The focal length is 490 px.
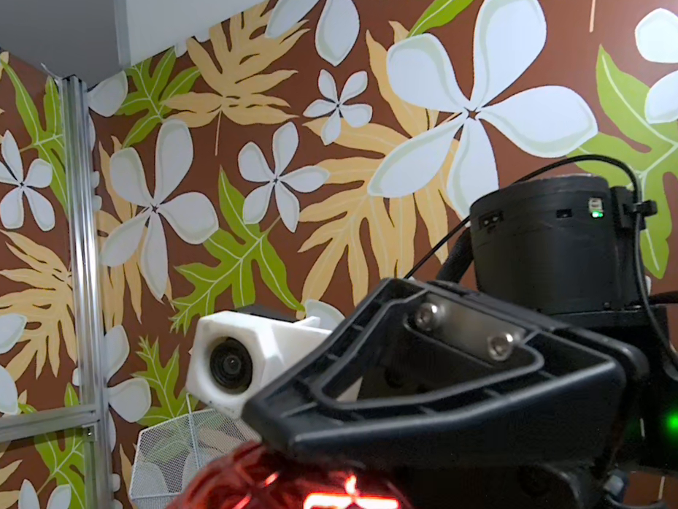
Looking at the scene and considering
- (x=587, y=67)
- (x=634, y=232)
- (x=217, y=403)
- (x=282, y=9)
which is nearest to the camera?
(x=217, y=403)

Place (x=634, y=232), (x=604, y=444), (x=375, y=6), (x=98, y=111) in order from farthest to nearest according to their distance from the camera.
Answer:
(x=98, y=111) > (x=375, y=6) > (x=634, y=232) > (x=604, y=444)

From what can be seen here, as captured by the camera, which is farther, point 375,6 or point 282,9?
point 282,9

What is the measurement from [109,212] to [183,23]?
0.319 m

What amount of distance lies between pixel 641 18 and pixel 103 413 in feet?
2.955

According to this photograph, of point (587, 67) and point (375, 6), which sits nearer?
point (587, 67)

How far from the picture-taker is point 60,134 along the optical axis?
0.855 metres

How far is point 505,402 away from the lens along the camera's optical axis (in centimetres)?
10.3

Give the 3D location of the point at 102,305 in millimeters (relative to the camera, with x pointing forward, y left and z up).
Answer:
(829, 420, -86)

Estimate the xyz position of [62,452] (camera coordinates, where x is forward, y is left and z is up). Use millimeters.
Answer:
(728, 450, -301)

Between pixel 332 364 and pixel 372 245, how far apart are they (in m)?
0.557

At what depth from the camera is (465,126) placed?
0.643 m

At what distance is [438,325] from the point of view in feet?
0.453

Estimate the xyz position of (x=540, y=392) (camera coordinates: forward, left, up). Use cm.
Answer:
(10.6, -4.2, -2.8)

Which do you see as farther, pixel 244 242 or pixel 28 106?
pixel 28 106

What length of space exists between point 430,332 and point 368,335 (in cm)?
2.1

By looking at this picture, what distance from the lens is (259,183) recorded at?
29.02 inches

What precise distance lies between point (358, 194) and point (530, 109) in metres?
0.221

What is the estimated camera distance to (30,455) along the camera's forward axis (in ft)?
2.208

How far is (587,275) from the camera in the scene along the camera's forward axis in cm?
19.5

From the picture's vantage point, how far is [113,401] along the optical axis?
0.800 meters

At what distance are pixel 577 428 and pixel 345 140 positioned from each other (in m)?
0.612

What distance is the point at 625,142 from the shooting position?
0.584 meters
